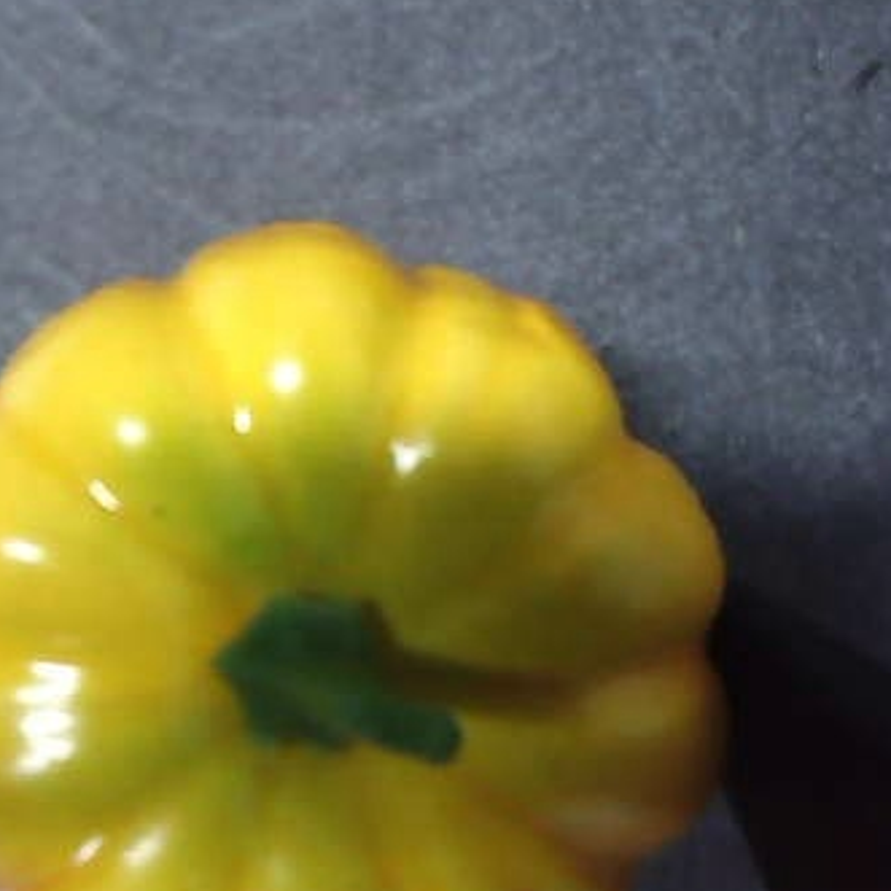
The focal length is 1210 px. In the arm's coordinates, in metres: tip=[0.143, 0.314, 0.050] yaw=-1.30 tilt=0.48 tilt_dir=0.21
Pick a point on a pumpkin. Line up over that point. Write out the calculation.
Pumpkin: pixel (302, 601)
Going straight down, the gripper lands at: (305, 615)
Offset right in the picture: about -0.002 m
Offset up in the picture: about 0.005 m
Picture right, in the arm's axes = (cos(yaw), sin(yaw)) = (cos(-1.30), sin(-1.30)) = (0.267, -0.964)
Picture up, in the arm's axes = (-sin(yaw), cos(yaw)) = (0.964, 0.267)
Move = offset right * picture right + offset up * picture up = -0.002 * (0.267, -0.964) + 0.005 * (0.964, 0.267) = (0.004, 0.003) m
Goal = tip + move = (0.143, 0.314) + (0.004, 0.003) = (0.147, 0.317) m
Length of the move = sqrt(0.004^2 + 0.003^2) = 0.005 m
Lined up before moving (within 0.02 m)? 0.005 < 0.02, so yes
